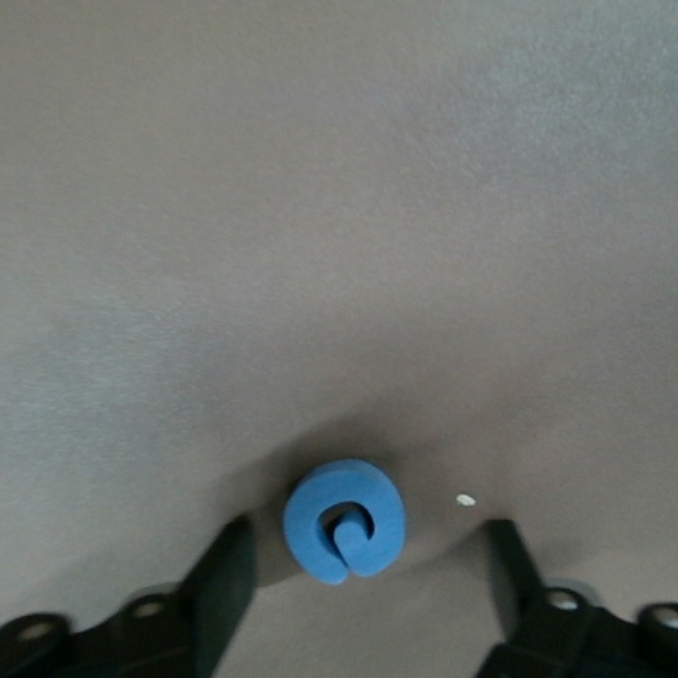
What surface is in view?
A plain, greyish-beige surface
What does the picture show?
A curled blue object, perhaps a letter, lies on a plain greyish surface between two dark gripper fingers, with a small white speck nearby.
the round blue letter at (345, 520), width
Use centimeters. Number only.
3.1
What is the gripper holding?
Nothing; its fingers are open
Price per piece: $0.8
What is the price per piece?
The price is $0.8 per piece.
